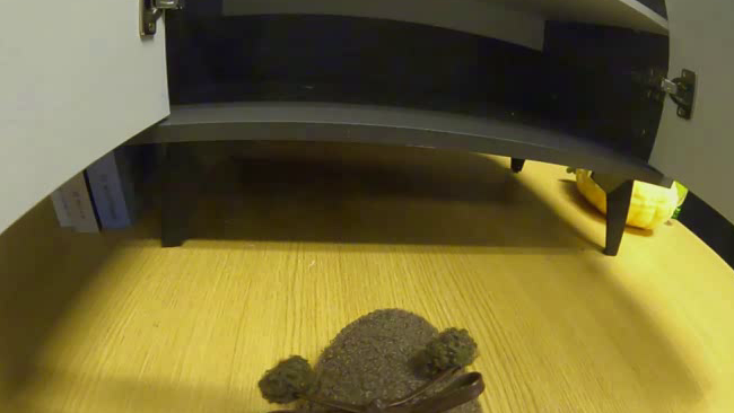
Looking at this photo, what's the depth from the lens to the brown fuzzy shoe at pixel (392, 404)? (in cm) 10.8 centimeters
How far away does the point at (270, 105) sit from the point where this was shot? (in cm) 27.1 centimeters
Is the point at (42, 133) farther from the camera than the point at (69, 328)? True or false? False
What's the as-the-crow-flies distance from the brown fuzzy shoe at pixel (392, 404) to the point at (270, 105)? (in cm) 25.1 centimeters
